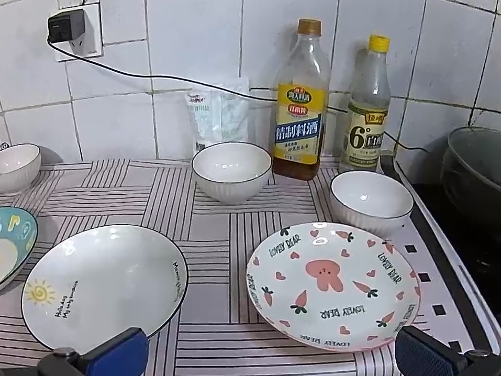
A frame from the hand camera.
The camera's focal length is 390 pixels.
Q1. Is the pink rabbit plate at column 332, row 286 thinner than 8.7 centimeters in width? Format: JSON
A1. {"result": false}

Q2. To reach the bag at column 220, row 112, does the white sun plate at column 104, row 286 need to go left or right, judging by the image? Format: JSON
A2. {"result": "right"}

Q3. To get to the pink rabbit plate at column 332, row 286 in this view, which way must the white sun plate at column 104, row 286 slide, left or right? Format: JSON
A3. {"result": "right"}

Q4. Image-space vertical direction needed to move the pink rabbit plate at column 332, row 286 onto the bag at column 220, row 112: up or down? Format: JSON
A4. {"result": "up"}

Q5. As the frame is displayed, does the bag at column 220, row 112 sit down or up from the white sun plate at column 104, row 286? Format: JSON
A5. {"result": "up"}

